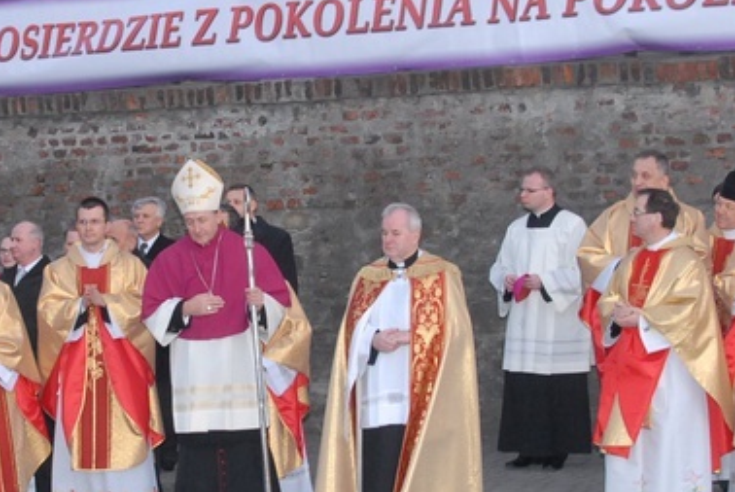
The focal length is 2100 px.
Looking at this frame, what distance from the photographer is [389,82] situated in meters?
14.8

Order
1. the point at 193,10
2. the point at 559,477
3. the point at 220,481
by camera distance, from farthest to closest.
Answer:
the point at 193,10 > the point at 559,477 > the point at 220,481

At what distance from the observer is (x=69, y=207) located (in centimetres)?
1613

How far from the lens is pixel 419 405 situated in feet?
34.5

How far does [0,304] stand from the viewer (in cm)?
1163

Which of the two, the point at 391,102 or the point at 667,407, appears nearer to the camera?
the point at 667,407

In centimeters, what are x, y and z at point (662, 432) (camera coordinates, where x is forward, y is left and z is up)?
(1080, -150, -95)

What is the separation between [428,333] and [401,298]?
0.24 metres

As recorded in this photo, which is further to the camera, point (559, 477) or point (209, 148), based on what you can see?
point (209, 148)

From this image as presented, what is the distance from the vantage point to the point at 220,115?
15454 mm

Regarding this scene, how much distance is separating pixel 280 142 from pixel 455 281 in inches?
188

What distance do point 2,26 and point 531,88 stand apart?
4.44 meters

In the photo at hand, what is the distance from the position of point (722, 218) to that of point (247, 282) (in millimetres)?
2774

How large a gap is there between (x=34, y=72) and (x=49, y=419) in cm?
448

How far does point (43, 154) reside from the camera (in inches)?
639

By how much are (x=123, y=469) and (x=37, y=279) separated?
1.68 m

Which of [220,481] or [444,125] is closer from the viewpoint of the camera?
[220,481]

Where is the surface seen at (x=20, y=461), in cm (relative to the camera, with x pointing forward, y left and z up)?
(1166, 194, -121)

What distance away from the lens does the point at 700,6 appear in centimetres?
1363

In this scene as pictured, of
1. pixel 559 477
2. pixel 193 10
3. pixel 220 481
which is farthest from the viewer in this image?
pixel 193 10

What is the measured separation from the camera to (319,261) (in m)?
15.2

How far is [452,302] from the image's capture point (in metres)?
10.6

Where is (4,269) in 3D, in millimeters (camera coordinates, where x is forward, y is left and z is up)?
(13757, 2386, -153)
